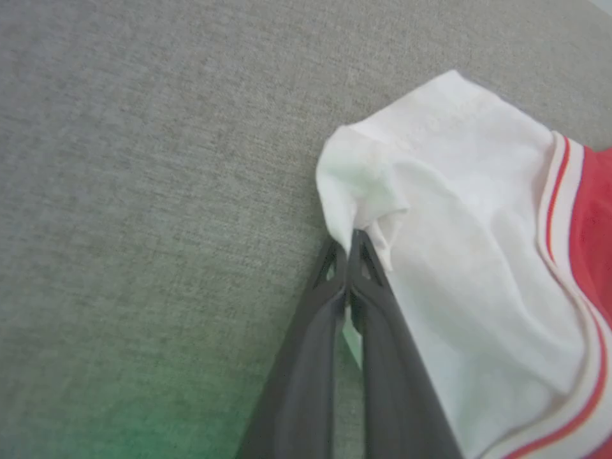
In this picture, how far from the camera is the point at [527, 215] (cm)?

~11.6 centimeters

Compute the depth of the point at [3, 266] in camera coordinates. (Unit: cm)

~8.1 centimeters

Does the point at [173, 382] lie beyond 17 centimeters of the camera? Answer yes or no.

no

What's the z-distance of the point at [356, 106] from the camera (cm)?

~11.4 centimeters

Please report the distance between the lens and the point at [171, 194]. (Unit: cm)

~9.3 centimeters

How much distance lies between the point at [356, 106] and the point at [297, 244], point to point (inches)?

~2.3 inches

